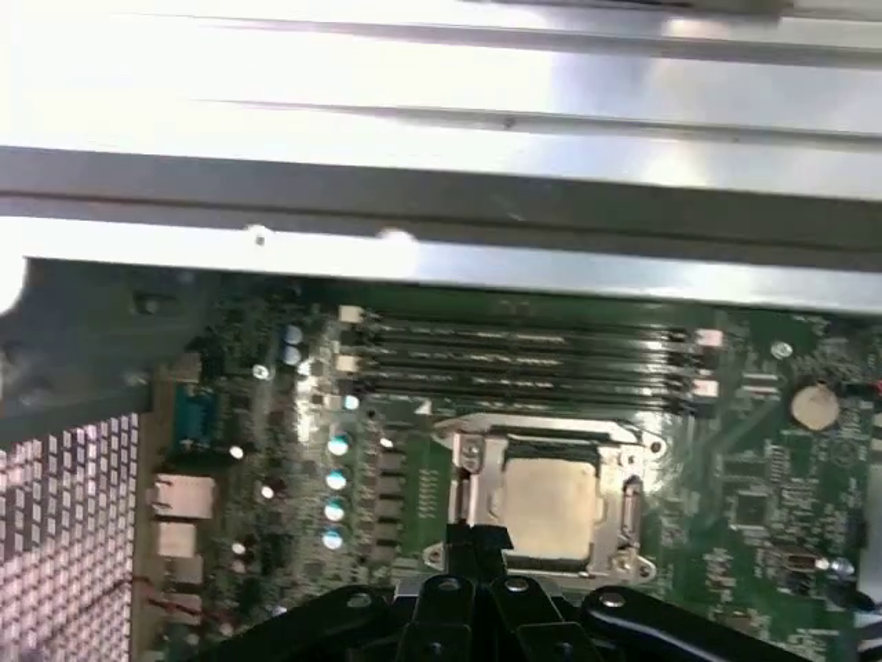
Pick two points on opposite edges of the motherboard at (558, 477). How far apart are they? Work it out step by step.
Actual size ~ 30.9 cm
Endpoints: (170, 455), (865, 495)
Apparent size = sqrt((865 - 170)**2 + (495 - 455)**2) = 696 px
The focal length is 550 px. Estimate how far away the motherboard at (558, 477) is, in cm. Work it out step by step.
Depth = focal length * actual size / apparent size = 550 * 30.9 / 696 = 24.4 cm
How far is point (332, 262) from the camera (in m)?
0.093
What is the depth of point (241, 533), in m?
0.247
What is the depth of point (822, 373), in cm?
24.2
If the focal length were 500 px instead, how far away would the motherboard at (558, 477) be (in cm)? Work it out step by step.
Depth = focal length * actual size / apparent size = 500 * 30.9 / 696 = 22.2 cm
